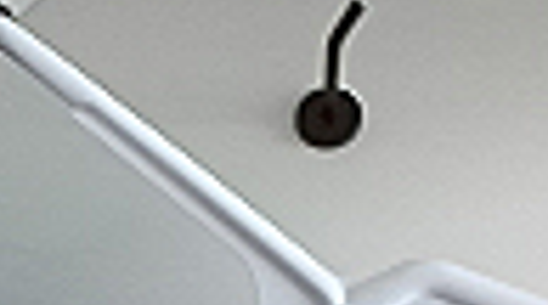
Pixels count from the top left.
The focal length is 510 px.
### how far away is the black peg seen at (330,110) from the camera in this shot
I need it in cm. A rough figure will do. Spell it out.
Thirty-two centimetres

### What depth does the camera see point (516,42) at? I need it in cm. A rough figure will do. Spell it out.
Thirty-three centimetres

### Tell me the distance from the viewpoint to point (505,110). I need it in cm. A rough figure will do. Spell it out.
Thirty-two centimetres

